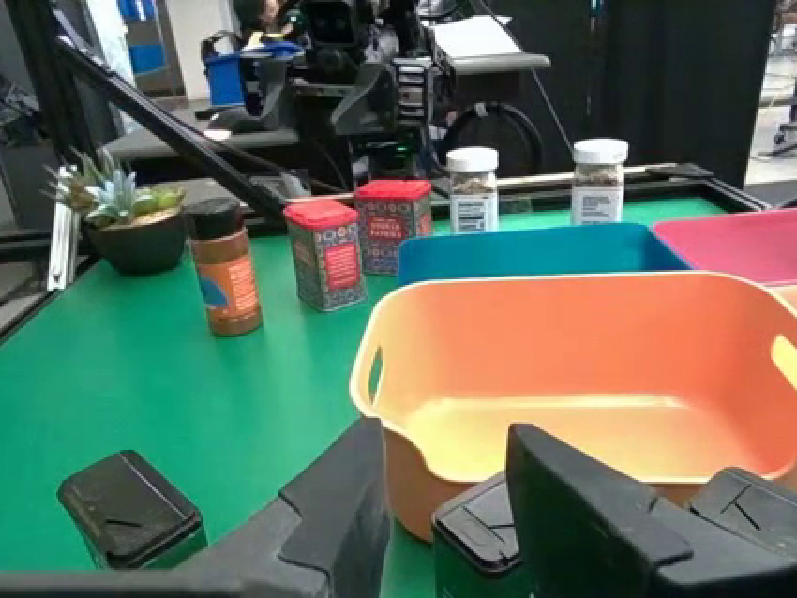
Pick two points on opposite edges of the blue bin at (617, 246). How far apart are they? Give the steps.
True span ~ 19.5 cm
Edge pixels: (399, 259), (667, 245)
Span in pixels = sqrt((667 - 399)**2 + (259 - 245)**2) = 268 px
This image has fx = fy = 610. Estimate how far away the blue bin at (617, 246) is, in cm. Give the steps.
Depth = focal length * true span / span in pixels = 610 * 19.5 / 268 = 44.4 cm
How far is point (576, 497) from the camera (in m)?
0.073
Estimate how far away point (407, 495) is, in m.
0.261
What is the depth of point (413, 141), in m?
0.655
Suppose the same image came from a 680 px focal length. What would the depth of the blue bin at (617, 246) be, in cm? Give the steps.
Depth = focal length * true span / span in pixels = 680 * 19.5 / 268 = 49.5 cm
